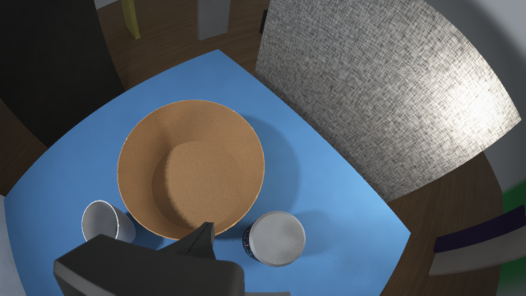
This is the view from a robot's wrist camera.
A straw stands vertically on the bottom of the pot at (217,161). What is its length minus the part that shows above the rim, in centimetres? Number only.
10.1

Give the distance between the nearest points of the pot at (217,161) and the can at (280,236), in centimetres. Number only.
1.5

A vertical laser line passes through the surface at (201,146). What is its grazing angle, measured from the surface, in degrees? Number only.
90

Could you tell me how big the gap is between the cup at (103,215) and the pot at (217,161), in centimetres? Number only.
2.4

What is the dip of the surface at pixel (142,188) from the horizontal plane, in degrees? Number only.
71

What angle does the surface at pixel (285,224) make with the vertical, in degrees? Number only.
90

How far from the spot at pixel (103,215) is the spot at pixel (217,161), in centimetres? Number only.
24.5

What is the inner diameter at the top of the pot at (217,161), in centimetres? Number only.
22.1

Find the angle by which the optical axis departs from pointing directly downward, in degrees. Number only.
31

